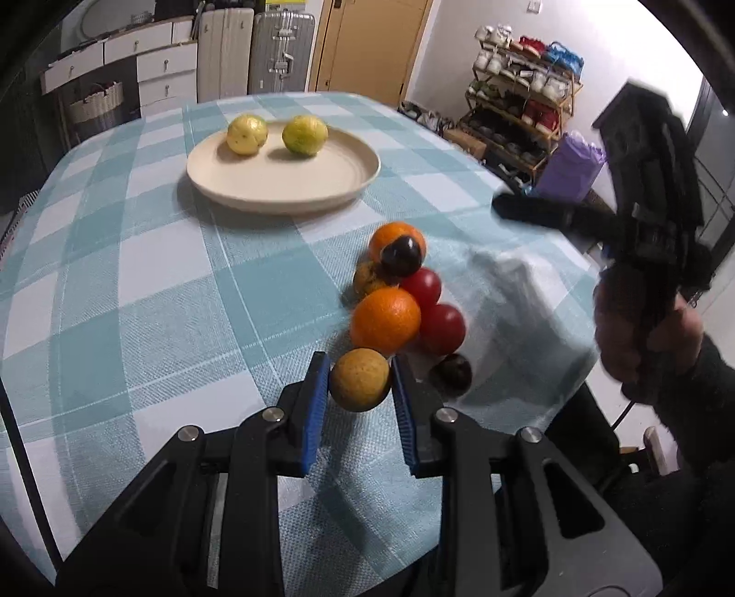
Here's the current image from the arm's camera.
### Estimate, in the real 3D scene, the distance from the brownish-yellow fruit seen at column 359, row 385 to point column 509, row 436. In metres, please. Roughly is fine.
0.06m

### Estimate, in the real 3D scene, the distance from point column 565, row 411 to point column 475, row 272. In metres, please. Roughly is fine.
0.14m

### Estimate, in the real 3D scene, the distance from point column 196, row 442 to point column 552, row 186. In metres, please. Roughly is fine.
1.71m

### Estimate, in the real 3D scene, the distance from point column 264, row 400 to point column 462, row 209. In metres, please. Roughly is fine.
0.28m

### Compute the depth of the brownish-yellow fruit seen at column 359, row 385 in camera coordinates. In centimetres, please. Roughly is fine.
11cm

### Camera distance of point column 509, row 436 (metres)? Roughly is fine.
0.07m

